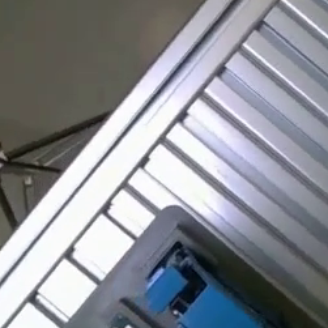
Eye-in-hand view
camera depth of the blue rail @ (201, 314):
18.7 cm
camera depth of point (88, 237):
34.9 cm
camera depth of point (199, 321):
18.6 cm
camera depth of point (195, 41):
36.2 cm
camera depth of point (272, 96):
35.5 cm
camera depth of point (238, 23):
36.2 cm
